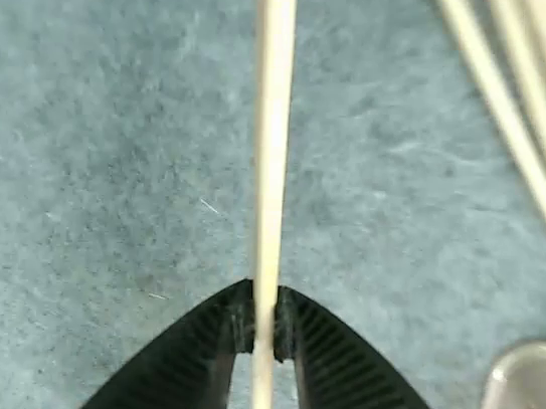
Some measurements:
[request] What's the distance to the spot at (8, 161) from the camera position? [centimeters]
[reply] 19.1 cm
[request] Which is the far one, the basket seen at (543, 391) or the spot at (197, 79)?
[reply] the basket seen at (543, 391)
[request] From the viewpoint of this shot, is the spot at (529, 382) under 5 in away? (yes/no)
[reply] no
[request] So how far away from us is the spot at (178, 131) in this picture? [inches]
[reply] 7.4 in
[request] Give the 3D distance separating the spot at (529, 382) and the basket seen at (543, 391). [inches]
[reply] 0.4 in
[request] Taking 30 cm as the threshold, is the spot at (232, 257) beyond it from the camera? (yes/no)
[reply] no
